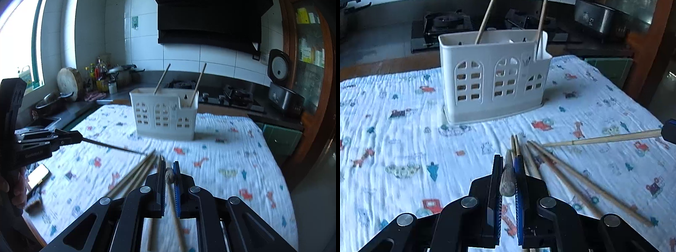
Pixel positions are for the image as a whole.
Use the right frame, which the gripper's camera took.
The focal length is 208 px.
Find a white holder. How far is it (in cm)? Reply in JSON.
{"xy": [495, 74], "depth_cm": 32.6}
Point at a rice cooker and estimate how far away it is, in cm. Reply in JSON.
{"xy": [590, 2], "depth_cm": 96.2}
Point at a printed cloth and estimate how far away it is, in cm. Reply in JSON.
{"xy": [372, 160], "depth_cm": 26.4}
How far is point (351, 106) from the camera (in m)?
0.355
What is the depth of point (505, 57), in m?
0.313
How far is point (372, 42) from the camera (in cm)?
68.6
